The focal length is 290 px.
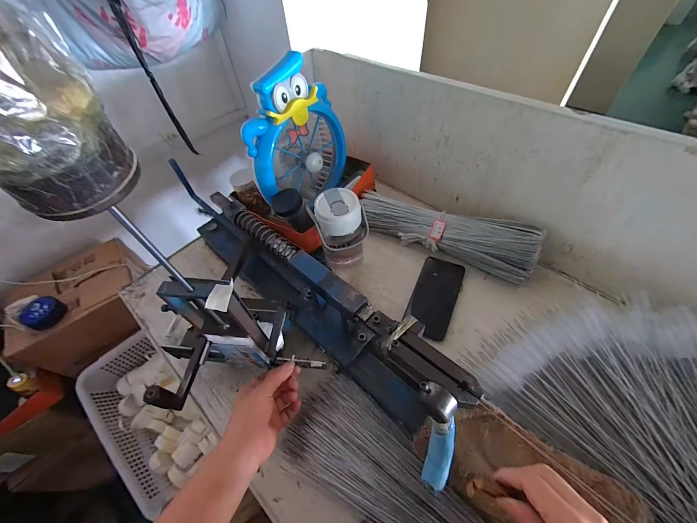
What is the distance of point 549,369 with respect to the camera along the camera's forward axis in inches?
15.78

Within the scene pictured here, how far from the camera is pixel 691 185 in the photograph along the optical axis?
1.224ft

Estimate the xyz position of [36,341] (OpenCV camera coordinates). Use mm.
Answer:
(-655, 169, 619)

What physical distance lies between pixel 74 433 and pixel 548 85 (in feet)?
5.389

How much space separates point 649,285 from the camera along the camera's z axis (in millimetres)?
463

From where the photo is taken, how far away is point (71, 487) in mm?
782

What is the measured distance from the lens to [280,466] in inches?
16.04

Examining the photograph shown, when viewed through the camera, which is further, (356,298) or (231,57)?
(231,57)

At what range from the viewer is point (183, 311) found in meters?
0.311

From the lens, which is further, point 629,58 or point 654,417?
point 629,58

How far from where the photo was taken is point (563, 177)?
1.499 ft

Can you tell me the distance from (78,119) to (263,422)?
34.3 cm

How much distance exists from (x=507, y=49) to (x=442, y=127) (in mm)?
679

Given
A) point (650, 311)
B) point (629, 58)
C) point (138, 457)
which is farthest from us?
point (629, 58)

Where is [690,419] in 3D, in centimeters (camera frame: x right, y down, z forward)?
(42.1, 19.5, 36.1)

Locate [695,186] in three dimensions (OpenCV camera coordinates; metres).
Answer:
(0.439, -0.095, 0.372)

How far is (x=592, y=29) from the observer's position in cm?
79.7

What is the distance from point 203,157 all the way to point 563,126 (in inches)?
35.12

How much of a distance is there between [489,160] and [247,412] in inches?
21.59

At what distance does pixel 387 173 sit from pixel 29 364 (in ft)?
2.948

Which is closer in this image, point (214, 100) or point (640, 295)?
point (640, 295)

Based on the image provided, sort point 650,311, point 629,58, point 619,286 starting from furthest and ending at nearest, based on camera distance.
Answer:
point 629,58, point 619,286, point 650,311

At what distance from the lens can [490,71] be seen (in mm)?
1017
